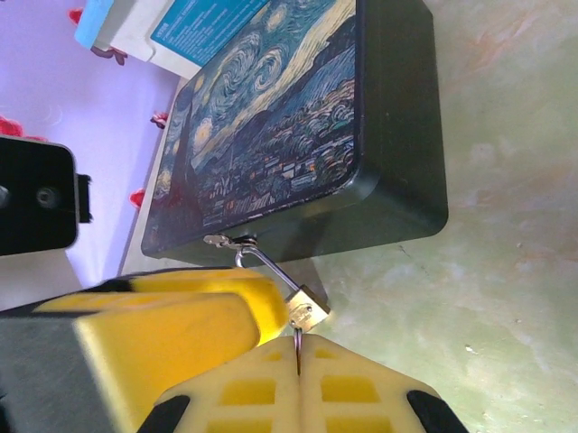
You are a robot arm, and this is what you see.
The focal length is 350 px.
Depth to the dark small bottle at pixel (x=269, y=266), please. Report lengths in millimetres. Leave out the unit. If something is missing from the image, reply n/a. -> n/a
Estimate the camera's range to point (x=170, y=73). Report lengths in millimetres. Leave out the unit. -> 760
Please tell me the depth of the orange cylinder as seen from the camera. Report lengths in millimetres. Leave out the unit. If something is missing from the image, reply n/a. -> n/a
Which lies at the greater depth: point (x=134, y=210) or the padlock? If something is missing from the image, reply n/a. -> point (x=134, y=210)
